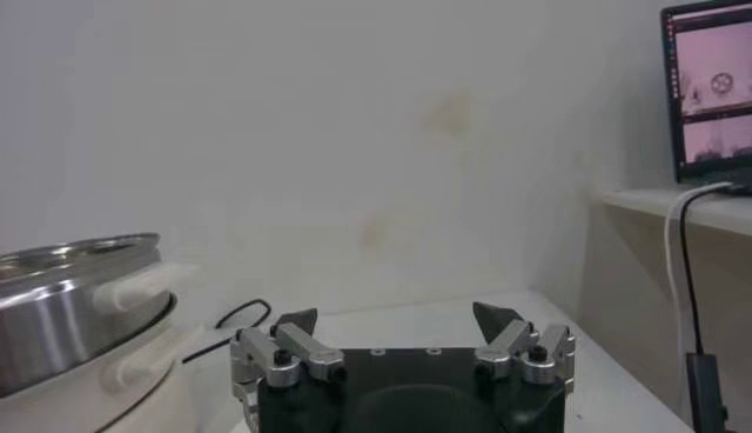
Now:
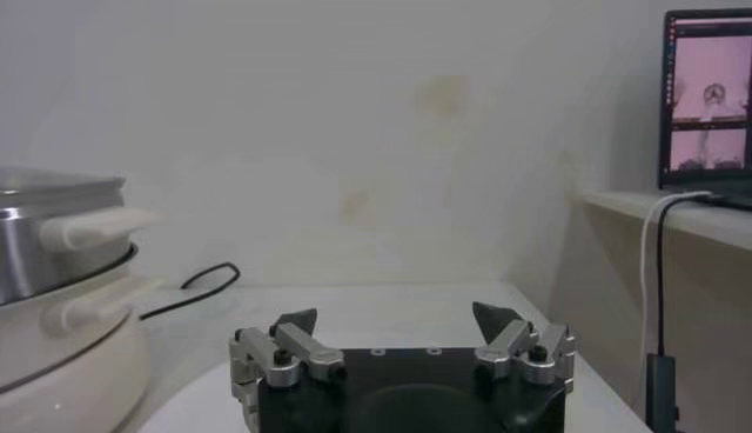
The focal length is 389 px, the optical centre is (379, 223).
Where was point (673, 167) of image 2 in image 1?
[690, 160]
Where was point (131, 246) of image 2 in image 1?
[170, 297]
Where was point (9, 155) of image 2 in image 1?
[50, 218]
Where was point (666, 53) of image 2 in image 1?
[667, 49]
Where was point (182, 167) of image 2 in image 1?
[207, 212]
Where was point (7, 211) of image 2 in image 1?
[63, 283]
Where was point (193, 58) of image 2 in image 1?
[208, 109]
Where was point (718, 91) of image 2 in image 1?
[725, 80]
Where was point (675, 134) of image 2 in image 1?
[686, 127]
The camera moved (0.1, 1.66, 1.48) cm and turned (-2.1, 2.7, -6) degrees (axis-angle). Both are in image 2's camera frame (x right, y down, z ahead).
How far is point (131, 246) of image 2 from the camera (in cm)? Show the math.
Match in image 1: (170, 297)
Lens distortion: small
Corrected for the turn = (170, 297) rotated by (2.1, -2.7, 6) degrees = (141, 261)
Disparity in y = 261 - 246 = 15 px
Pixels from centre = 261 - 223 = 38 px
Depth = (focal length × move down - pixels from centre × move ahead) / disparity = (389 × 1.66 - 38 × 1.48) / 15 = (645.74 - 56.24) / 15 = 589.5 / 15 = 39.3 cm
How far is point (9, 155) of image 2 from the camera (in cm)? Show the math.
Match in image 1: (50, 218)
Lens distortion: small
Corrected for the turn = (50, 218) rotated by (2.1, -2.7, 6) degrees = (19, 166)
Disparity in y = 166 - 155 = 11 px
Pixels from centre = 166 - 223 = -57 px
Depth = (focal length × move down - pixels from centre × move ahead) / disparity = (389 × 1.66 - (-57) × 1.48) / 11 = (645.74 - (-84.36)) / 11 = 730.1 / 11 = 66.4 cm
